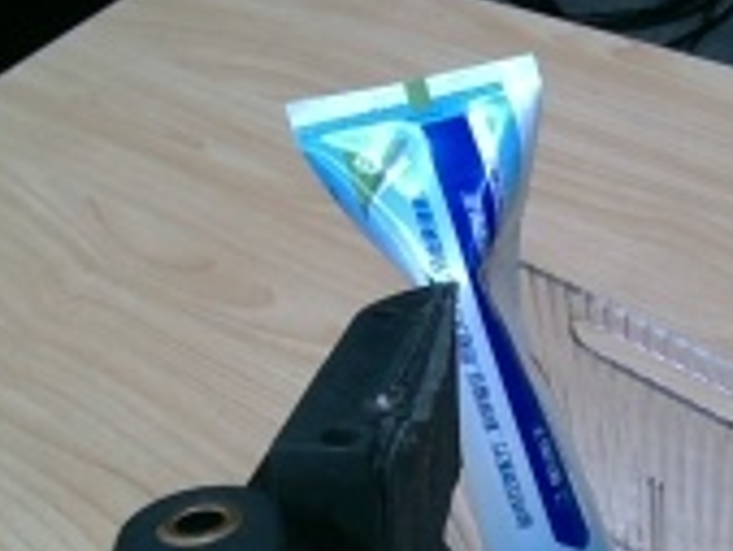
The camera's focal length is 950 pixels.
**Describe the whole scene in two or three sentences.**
A black gripper finger is next to a blue and white squeeze tube with a flat crimped end, above a light wood-grain surface. To the right is part of a clear, ribbed container. Some dark cables are visible in the top right corner.

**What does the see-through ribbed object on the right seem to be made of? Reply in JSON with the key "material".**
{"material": "plastic"}

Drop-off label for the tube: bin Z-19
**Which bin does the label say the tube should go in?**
The tube should go in bin Z-19.

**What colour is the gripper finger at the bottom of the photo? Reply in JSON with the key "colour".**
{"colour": "black"}

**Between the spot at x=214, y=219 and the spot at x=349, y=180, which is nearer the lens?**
The spot at x=349, y=180 is closer.

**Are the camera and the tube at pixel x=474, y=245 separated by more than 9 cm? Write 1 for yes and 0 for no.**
1

